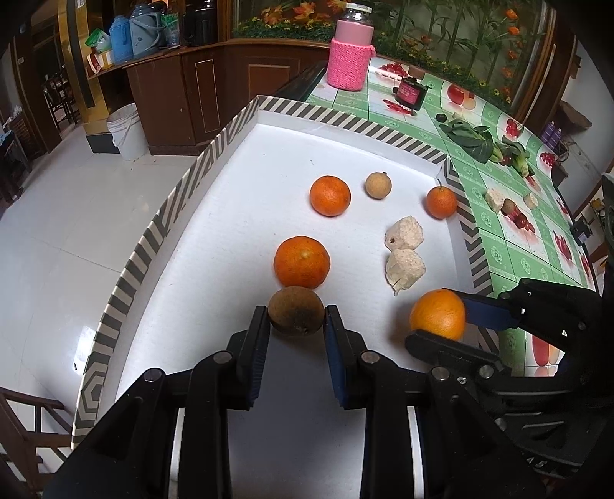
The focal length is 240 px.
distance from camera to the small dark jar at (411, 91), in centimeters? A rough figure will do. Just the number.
34
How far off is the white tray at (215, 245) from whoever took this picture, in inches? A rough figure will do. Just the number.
6
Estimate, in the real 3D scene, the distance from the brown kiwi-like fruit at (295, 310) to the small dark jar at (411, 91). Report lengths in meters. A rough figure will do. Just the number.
0.47
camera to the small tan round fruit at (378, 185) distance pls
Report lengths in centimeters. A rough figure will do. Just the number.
19
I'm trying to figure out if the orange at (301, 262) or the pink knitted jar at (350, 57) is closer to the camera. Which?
orange
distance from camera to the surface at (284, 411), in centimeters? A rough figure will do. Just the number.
11
